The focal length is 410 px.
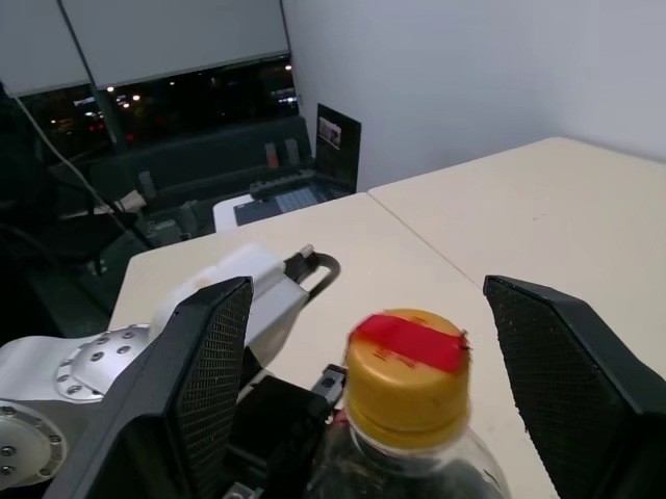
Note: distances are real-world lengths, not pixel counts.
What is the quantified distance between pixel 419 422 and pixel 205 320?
48 mm

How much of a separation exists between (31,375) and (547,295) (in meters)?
0.233

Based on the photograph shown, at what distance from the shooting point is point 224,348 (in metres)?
0.082

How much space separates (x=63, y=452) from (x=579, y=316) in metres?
0.234

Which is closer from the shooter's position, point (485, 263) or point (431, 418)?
point (431, 418)

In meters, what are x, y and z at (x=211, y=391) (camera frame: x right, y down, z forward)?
(-0.021, 0.025, 0.073)

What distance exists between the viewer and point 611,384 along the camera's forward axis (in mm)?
61

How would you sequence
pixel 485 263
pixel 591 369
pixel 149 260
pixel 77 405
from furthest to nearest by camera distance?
1. pixel 149 260
2. pixel 485 263
3. pixel 77 405
4. pixel 591 369

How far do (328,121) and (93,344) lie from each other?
0.813m

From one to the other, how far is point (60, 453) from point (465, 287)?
1.143ft

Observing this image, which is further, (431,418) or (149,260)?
(149,260)

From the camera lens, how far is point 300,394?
164 mm

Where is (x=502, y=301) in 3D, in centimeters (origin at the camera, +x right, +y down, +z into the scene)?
(4.0, 1.2, 9.4)

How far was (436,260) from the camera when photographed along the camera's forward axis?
1.534ft

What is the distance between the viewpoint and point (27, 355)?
8.51 inches

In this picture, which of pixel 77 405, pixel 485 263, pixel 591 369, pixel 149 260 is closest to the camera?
pixel 591 369

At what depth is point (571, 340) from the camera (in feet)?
0.226

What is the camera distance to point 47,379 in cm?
20.1

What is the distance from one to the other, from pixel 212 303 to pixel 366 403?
38 millimetres

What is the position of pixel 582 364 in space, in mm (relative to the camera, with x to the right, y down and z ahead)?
(41, 18, 66)

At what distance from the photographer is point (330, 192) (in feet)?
3.172

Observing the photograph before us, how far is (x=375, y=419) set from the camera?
0.087 metres

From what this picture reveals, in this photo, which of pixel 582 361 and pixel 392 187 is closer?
pixel 582 361
